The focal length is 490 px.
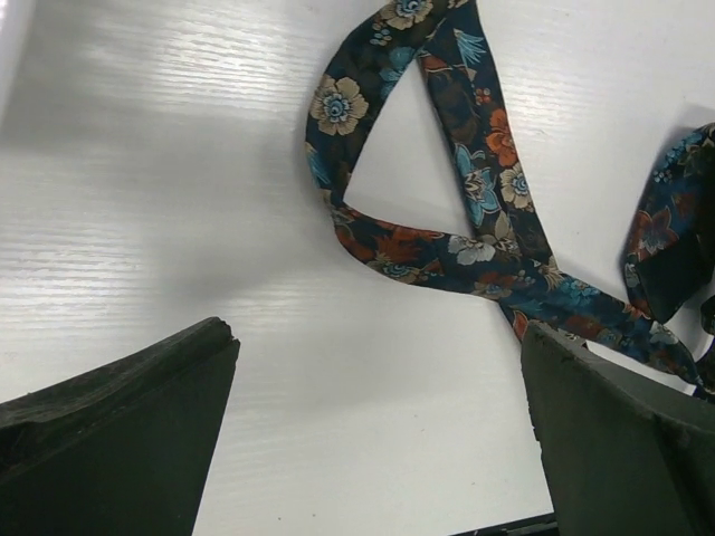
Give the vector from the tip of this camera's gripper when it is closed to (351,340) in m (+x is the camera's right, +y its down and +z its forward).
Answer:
(-0.008, 0.017, 0.089)

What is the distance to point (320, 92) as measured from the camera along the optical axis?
0.620 ft

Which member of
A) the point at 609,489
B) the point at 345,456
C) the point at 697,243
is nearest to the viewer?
the point at 609,489

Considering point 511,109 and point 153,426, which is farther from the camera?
point 511,109

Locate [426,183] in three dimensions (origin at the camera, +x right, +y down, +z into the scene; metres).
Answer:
(0.033, -0.040, 0.228)

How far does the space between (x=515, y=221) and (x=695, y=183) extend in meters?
0.117

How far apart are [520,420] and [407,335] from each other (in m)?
0.101

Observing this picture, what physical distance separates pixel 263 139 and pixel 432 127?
77mm

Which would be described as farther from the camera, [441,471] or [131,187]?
[441,471]

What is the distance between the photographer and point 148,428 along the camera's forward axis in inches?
3.95

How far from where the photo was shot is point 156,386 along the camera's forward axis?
0.103 m

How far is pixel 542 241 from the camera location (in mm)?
251

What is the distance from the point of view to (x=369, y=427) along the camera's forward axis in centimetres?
25.5

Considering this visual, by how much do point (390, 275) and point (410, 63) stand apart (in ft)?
0.305

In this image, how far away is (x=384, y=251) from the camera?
0.202m

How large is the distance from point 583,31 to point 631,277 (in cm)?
13.8

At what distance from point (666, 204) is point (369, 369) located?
192mm

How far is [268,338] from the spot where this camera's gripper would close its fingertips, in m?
0.091

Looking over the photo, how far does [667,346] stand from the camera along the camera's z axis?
0.920 feet

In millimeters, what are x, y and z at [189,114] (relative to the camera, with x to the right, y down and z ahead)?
(-64, -59, 192)

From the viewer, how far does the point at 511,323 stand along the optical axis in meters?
0.258

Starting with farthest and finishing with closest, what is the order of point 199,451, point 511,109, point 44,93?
1. point 511,109
2. point 44,93
3. point 199,451

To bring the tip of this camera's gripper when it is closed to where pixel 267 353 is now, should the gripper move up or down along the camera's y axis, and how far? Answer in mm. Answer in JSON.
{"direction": "down", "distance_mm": 21}

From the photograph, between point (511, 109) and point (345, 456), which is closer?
point (511, 109)

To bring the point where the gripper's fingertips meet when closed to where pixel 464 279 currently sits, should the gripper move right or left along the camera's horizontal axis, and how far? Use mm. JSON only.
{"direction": "right", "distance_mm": 43}

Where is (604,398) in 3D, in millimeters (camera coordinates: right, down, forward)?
(45, 24, 85)

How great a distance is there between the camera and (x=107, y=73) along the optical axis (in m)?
0.181
